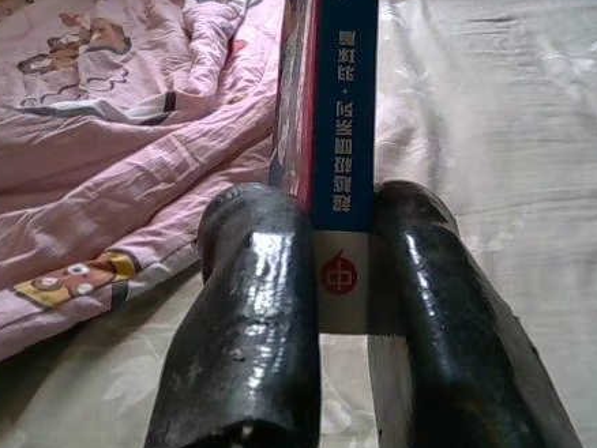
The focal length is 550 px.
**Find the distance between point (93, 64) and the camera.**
75.0 cm.

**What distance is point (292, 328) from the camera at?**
6.2 cm.

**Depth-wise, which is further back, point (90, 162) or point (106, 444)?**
Point (90, 162).

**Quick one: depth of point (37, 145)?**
43.3 cm.

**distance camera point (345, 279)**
8.7 cm.

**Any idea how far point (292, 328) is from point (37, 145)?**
43.2 cm.

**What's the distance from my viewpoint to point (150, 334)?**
35.0 cm.

